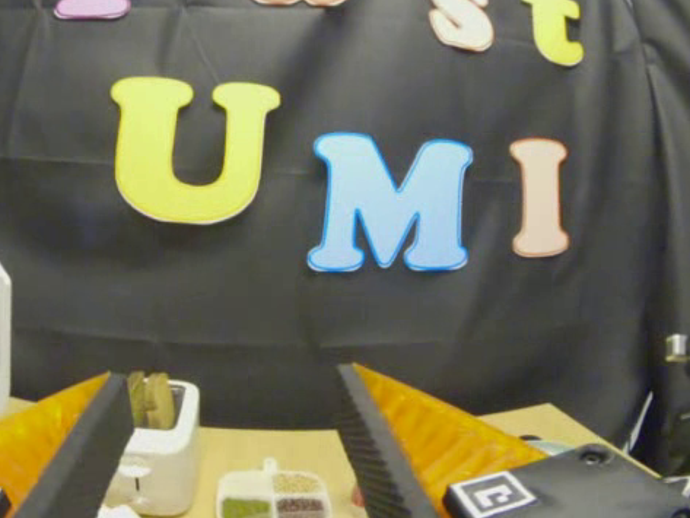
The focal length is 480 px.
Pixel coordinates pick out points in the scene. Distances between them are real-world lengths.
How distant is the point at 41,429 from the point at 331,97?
100.9 centimetres

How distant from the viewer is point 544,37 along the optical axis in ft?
3.524

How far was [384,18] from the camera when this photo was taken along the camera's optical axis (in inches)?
39.05

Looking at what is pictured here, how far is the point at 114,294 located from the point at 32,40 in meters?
0.713

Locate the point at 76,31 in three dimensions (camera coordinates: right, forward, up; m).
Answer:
(-0.600, 0.815, 0.586)

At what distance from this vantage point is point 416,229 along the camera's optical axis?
3.496ft

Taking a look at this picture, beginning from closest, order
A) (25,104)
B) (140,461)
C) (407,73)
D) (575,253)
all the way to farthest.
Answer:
(140,461), (25,104), (407,73), (575,253)

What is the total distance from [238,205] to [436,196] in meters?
0.452

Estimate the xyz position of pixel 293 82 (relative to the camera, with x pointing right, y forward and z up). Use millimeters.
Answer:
(-103, 970, 446)

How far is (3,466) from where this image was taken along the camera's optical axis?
0.265ft

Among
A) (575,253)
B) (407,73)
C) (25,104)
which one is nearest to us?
(25,104)

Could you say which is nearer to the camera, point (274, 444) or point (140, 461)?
point (140, 461)

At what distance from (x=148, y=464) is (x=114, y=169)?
68.7 cm

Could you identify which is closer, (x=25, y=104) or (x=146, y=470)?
(x=146, y=470)

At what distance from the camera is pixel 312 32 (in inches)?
37.84

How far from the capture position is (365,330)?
3.464ft

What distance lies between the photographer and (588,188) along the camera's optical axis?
1149mm

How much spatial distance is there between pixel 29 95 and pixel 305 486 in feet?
3.542

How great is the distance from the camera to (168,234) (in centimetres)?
94.1

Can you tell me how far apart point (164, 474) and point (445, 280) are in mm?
754

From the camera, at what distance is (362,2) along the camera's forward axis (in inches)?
38.46

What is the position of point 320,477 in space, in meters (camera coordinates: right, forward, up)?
(-0.016, 0.764, -0.451)

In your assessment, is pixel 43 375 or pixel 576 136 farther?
pixel 576 136
